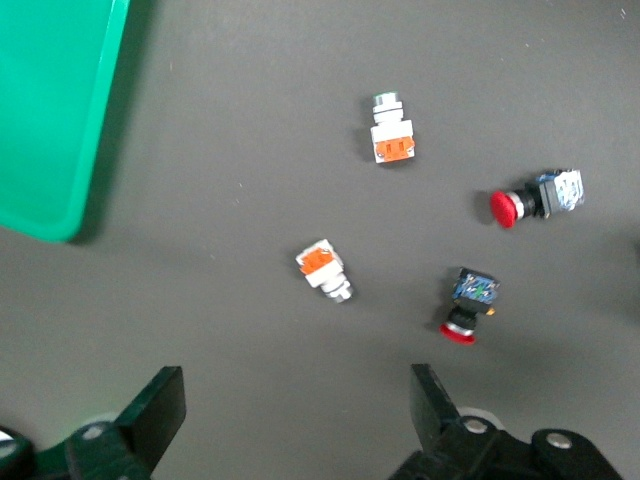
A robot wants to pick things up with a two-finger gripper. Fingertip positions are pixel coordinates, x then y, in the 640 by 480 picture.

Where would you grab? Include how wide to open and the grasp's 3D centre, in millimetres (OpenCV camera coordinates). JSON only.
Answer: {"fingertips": [[524, 169], [538, 223]], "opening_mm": 58, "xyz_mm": [210, -47, 388]}

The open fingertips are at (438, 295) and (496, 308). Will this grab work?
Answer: Yes

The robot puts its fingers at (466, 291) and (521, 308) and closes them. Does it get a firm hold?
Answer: No

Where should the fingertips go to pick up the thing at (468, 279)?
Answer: [[438, 296], [495, 309]]

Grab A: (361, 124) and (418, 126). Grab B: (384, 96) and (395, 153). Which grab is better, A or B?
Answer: A

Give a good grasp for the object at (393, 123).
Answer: [[359, 133], [418, 122]]

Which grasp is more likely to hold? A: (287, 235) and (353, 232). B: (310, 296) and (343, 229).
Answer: B

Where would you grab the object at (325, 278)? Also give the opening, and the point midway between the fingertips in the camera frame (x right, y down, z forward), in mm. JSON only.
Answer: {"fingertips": [[306, 284], [350, 256]], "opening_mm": 58, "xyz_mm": [6, 28, 419]}

